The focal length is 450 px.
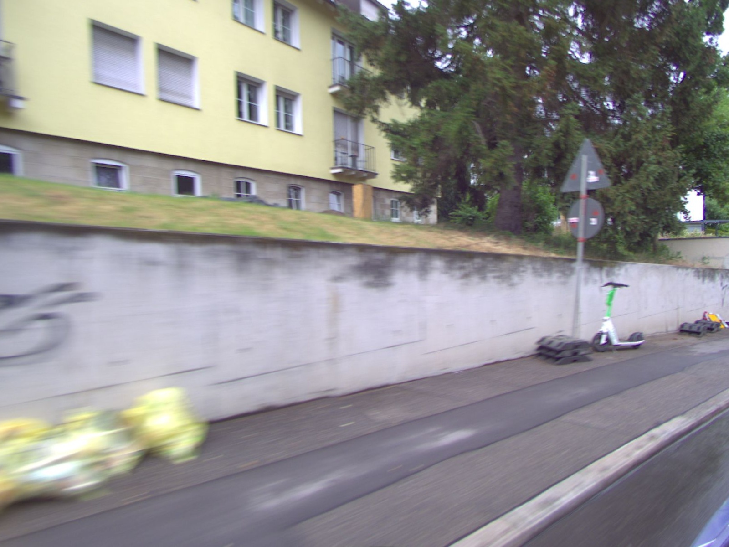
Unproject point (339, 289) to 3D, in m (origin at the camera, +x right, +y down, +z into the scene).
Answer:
(-0.25, 0.15, 4.60)

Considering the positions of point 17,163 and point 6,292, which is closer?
point 6,292

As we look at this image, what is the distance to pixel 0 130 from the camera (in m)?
9.47

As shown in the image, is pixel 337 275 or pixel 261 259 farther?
pixel 337 275

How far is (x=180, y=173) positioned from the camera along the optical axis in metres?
12.5

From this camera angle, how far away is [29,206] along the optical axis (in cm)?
460

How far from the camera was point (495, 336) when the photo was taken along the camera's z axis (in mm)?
6218

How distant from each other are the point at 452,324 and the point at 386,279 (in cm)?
127

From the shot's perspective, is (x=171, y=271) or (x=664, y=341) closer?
(x=171, y=271)

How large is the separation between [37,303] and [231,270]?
4.37 ft

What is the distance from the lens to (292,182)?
51.2ft

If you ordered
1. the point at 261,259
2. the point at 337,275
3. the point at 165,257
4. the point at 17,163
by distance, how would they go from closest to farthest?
the point at 165,257 < the point at 261,259 < the point at 337,275 < the point at 17,163

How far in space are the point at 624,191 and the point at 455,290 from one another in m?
5.04

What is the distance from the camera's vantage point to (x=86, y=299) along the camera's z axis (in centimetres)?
323

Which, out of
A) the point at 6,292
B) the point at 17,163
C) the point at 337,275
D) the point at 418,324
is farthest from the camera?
the point at 17,163

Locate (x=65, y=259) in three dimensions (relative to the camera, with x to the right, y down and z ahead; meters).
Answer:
(-2.03, -0.09, 3.17)

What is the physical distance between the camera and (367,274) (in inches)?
189

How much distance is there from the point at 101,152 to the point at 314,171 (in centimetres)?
686

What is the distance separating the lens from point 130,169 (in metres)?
11.4

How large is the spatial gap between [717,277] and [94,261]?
46.4ft

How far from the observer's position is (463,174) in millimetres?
15574

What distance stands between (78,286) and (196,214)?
266 cm

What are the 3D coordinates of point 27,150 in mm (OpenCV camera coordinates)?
(-7086, -2506, 9822)
